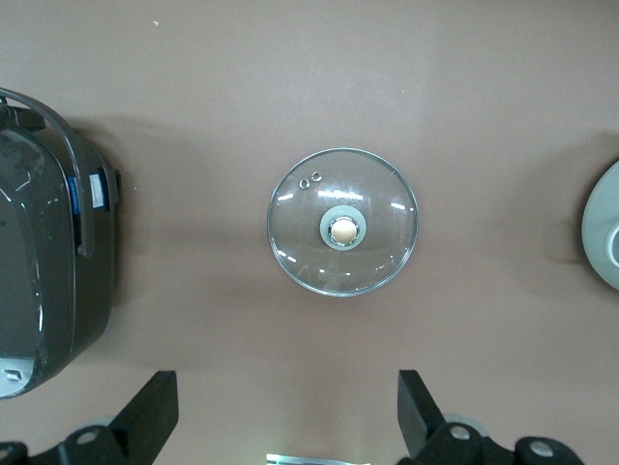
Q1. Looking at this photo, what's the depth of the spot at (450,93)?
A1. 55.5 cm

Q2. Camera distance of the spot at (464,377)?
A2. 65.0 cm

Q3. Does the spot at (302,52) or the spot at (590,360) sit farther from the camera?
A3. the spot at (590,360)

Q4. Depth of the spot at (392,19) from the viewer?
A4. 53.5 cm

